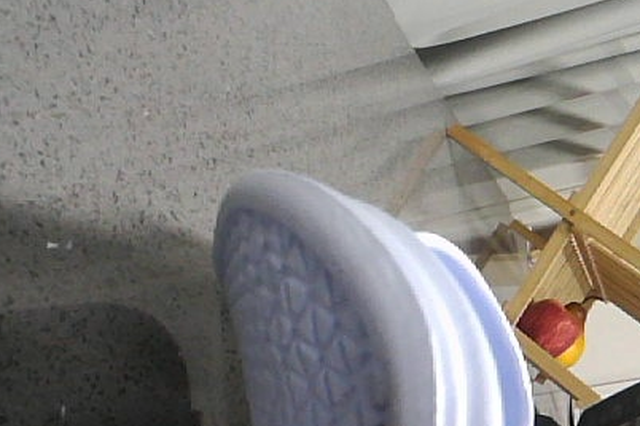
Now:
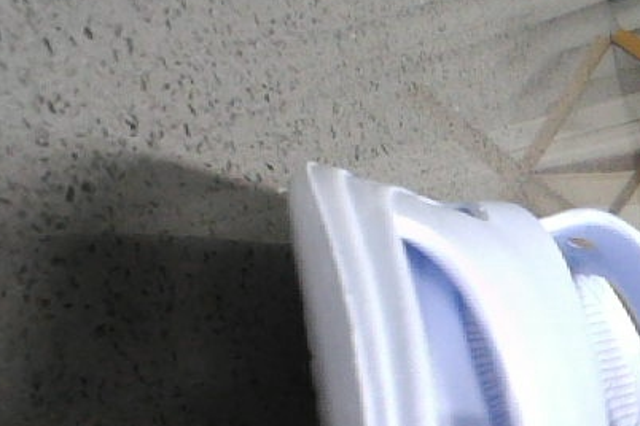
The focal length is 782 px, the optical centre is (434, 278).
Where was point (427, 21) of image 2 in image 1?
[233, 105]
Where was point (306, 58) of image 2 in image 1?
[91, 130]
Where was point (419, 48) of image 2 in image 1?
[222, 128]
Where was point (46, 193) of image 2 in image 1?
out of view
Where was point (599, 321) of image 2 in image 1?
hidden
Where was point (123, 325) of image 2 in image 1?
out of view
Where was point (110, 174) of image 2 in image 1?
out of view
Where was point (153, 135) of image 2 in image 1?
out of view
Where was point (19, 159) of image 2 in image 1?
out of view
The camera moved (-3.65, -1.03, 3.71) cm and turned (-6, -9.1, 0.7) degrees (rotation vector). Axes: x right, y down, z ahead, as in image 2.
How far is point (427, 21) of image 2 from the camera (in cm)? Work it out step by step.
Same point in image 1: (233, 105)
Lens distortion: small
Without the rotation = (233, 105) rotated by (6, 9.1, -0.7) degrees = (355, 25)
Disparity in x = 355 - 427 = -72 px
Pixels from centre = 355 - 434 = -79 px
Depth = (focal length * move right - pixels from centre * move ahead) / disparity = (782 * (-3.65) - (-79) * 3.71) / (-72) = (-2854.3 - (-293.09)) / (-72) = -2561.21 / (-72) = 35.6 cm
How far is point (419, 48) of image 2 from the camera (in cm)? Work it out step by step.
Same point in image 1: (222, 128)
Lens distortion: small
Without the rotation = (222, 128) rotated by (6, 9.1, -0.7) degrees = (345, 49)
Disparity in x = 345 - 419 = -74 px
Pixels from centre = 345 - 434 = -89 px
Depth = (focal length * move right - pixels from centre * move ahead) / disparity = (782 * (-3.65) - (-89) * 3.71) / (-74) = (-2854.3 - (-330.19)) / (-74) = -2524.11 / (-74) = 34.1 cm
